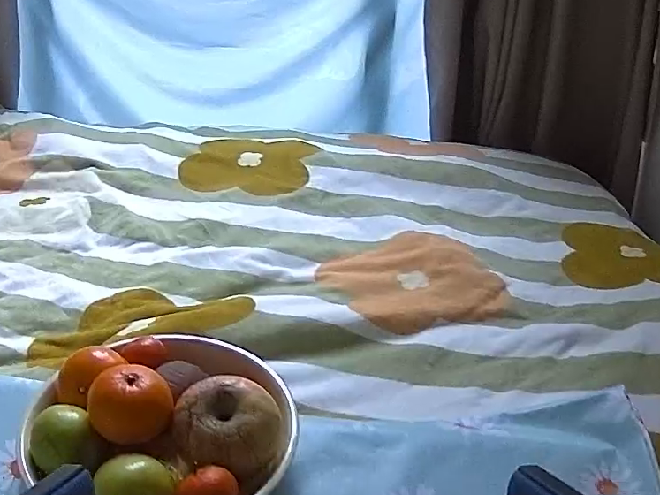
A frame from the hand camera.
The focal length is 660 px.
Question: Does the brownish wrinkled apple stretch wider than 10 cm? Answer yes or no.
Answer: no

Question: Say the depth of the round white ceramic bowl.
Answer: It's roughly 43.4 cm from the lens.

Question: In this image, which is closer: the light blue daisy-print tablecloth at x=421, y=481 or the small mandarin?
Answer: The nearer one is the small mandarin.

